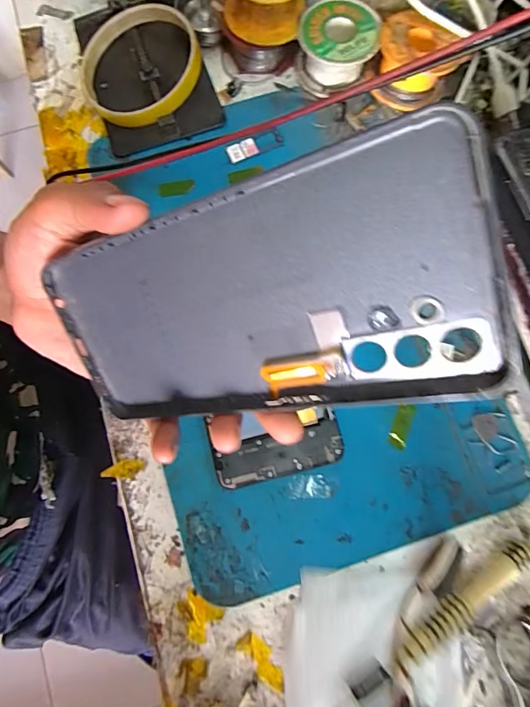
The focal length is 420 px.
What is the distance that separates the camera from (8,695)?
1.08m

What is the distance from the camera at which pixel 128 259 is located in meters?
0.15

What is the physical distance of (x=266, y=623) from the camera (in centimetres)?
22.6

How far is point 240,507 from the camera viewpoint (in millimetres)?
235

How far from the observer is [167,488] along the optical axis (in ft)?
0.78

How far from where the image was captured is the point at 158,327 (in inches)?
6.46

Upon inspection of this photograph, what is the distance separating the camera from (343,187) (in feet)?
0.37

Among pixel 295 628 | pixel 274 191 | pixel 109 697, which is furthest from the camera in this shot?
pixel 109 697

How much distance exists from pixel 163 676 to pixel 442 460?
187 mm

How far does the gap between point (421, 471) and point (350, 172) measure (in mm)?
187

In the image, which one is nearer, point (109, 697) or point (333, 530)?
point (333, 530)

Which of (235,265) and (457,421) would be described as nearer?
(235,265)

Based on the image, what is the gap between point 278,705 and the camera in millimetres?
220

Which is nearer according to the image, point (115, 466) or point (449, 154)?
point (449, 154)

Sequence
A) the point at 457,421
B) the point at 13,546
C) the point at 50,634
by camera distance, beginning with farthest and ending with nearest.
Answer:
the point at 50,634
the point at 13,546
the point at 457,421

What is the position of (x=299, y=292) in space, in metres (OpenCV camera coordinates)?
(0.011, -0.019, 0.132)

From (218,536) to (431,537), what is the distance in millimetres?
117

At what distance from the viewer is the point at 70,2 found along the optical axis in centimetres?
30.1

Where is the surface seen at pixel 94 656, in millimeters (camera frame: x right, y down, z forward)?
(-458, 810, 1135)

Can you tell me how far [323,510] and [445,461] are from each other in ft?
0.25

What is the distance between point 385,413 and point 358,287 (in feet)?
0.46

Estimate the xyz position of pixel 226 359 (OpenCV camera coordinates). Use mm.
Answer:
(-15, 2, 158)

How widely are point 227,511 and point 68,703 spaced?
1.19m
